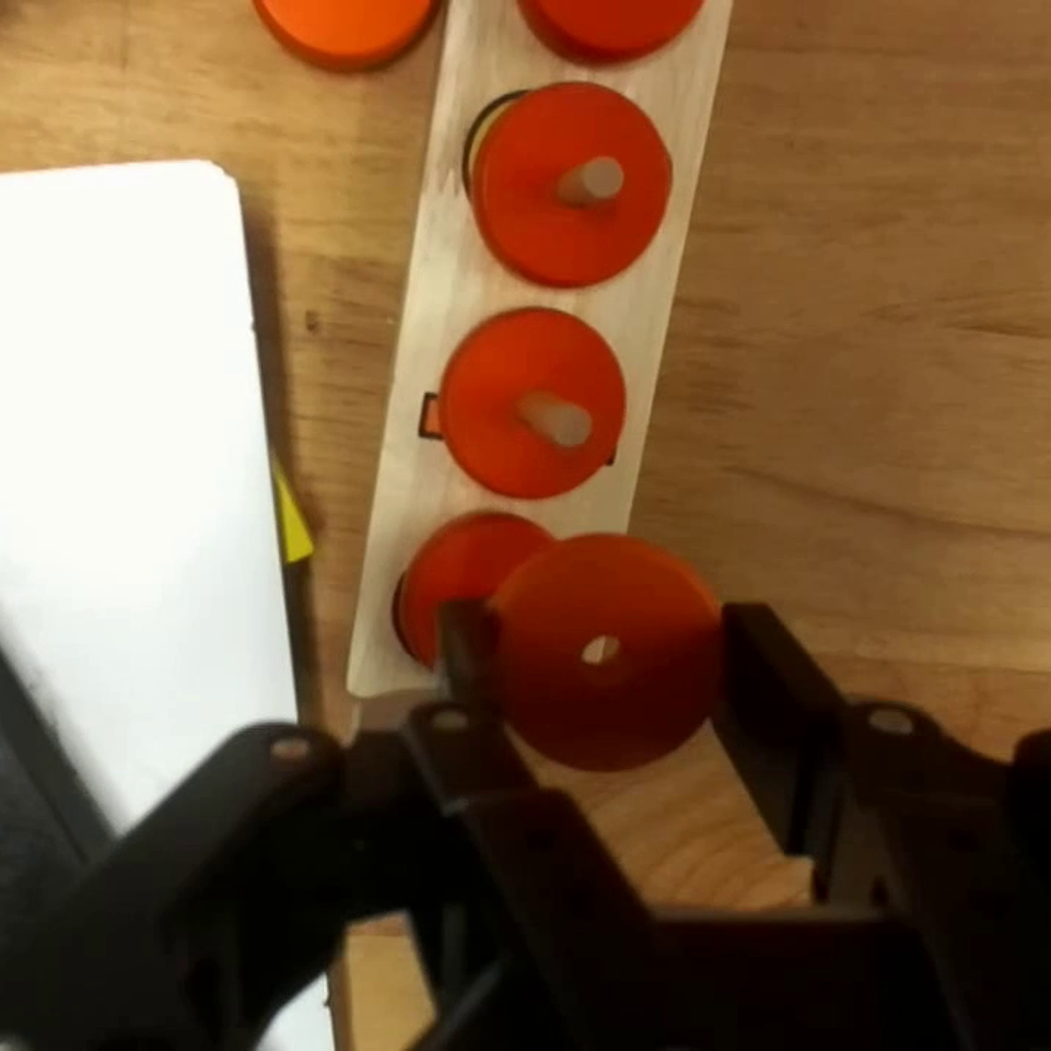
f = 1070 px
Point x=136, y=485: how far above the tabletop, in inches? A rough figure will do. Approximately 1 inch
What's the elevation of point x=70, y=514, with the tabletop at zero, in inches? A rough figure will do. Approximately 1 inch
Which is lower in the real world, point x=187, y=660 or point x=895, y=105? Point x=895, y=105
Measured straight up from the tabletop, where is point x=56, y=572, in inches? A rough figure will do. Approximately 1 inch
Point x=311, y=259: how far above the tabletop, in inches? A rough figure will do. Approximately 0 inches
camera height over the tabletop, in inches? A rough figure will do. Approximately 9 inches
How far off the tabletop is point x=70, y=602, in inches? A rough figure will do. Approximately 1 inch
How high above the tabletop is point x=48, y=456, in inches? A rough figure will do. Approximately 1 inch
